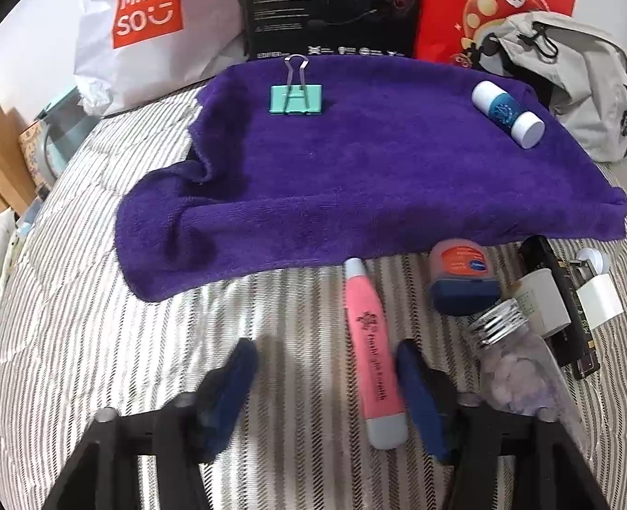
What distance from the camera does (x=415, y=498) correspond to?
82mm

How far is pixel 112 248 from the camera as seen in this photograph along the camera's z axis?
0.537 ft

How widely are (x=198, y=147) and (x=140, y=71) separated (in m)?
0.214

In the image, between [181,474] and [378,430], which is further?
[378,430]

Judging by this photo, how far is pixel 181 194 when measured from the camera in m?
0.128

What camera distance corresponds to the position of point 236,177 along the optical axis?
0.580 ft

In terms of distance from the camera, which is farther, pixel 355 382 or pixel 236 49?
pixel 236 49

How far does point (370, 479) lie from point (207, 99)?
270 mm

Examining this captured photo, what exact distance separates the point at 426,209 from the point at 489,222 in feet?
0.136

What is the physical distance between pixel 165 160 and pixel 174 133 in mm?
43

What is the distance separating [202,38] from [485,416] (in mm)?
384

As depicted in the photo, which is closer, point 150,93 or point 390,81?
point 390,81

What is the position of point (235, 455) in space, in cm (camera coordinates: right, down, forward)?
(-3.5, 8.5, 9.7)

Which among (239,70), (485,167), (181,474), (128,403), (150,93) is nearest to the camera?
(181,474)

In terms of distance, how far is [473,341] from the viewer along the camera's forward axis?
4.32 inches

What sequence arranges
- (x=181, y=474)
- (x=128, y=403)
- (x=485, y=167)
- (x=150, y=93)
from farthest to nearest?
(x=150, y=93) > (x=485, y=167) > (x=128, y=403) > (x=181, y=474)

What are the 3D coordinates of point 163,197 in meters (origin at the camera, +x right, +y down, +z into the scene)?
(-0.071, -0.028, 0.120)

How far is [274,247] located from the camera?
13.5 cm

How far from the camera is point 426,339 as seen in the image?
123 mm

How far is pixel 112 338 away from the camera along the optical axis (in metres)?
0.128

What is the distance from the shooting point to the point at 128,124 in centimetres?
26.2

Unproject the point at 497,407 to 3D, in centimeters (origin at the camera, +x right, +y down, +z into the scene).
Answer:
(8.6, 7.1, 9.9)

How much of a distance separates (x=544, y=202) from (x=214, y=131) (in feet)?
0.697
